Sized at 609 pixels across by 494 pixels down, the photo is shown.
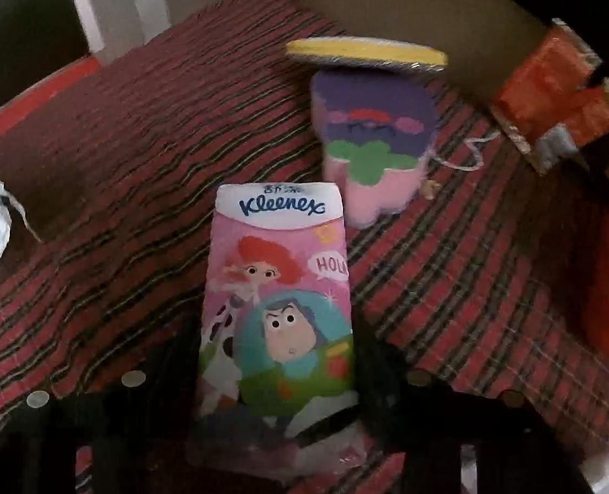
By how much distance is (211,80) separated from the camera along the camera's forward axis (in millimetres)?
233

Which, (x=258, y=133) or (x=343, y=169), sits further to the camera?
(x=258, y=133)

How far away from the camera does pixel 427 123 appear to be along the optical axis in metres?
0.15

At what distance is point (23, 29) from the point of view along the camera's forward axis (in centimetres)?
103.9

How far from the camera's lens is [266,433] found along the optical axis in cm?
8.3

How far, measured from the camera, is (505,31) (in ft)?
0.57

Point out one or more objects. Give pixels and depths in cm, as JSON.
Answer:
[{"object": "Kleenex pack", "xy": [279, 300], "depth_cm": 10.1}]

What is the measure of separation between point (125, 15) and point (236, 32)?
421mm

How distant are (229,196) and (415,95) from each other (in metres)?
0.12

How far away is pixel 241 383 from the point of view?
9.0 centimetres

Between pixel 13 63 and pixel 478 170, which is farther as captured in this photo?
pixel 13 63

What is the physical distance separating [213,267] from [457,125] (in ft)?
0.61

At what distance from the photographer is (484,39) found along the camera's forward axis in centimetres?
19.2

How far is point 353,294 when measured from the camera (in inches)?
5.31

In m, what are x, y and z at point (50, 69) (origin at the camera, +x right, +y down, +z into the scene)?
(-1.476, -1.031, 1.339)

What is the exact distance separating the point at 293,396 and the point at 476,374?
0.253 ft

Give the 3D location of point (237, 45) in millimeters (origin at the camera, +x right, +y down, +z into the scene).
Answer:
(-58, -183, 260)

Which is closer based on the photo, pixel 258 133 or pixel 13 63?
pixel 258 133
